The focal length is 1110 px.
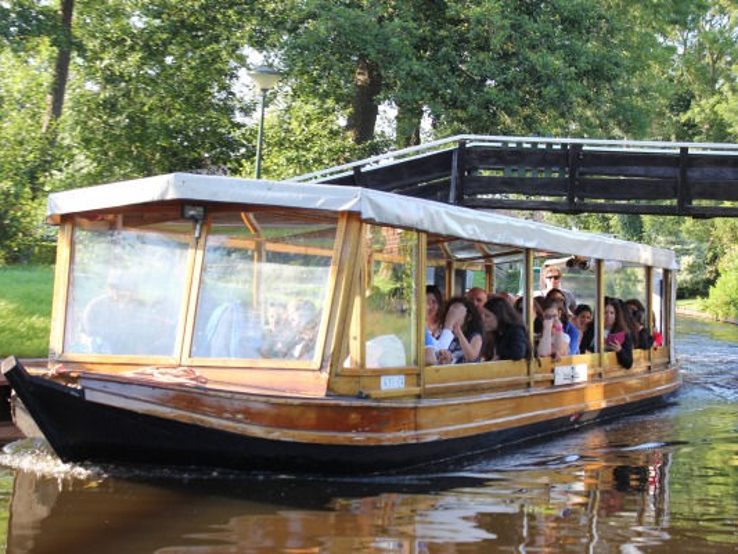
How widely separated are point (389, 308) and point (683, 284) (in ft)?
131

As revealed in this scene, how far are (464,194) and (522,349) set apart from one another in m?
9.74

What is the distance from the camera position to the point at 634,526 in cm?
778

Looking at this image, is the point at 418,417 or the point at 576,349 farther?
the point at 576,349

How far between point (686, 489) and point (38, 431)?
17.7 feet

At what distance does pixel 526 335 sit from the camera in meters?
11.2

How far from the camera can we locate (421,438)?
30.3 ft

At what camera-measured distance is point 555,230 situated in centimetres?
1155

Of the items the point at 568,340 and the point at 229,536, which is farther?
the point at 568,340

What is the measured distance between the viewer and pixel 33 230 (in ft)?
67.2

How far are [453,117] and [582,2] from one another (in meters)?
4.11

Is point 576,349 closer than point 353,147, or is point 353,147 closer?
point 576,349

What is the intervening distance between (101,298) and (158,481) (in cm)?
168

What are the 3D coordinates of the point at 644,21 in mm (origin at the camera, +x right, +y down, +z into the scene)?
(8802, -8160, 35412)

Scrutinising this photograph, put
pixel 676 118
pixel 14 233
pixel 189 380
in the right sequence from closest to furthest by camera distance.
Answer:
pixel 189 380 → pixel 14 233 → pixel 676 118

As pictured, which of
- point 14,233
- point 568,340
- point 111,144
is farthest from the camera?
point 111,144

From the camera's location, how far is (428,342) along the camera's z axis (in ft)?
32.7

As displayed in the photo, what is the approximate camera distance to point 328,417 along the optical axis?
329 inches

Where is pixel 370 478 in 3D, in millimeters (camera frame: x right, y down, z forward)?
(11, 1644, 9047)

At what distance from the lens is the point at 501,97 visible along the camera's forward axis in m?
23.0

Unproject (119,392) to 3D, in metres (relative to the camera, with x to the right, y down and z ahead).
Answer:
(-1.73, 0.80, 7.70)

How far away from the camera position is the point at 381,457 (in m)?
8.99

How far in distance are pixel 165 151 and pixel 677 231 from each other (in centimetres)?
2849
